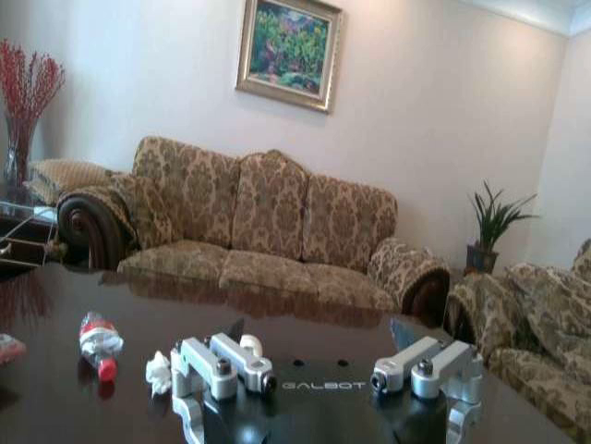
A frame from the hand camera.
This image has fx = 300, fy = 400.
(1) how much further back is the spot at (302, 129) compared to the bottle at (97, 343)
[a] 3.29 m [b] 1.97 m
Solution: [b]
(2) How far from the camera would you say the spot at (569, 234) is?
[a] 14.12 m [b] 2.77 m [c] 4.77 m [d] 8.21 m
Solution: [b]
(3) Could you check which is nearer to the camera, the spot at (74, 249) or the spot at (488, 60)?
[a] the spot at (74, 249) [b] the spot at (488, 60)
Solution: [a]
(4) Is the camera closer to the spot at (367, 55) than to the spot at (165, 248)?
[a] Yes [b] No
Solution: [b]
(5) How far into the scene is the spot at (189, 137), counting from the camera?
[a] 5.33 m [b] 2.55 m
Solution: [b]
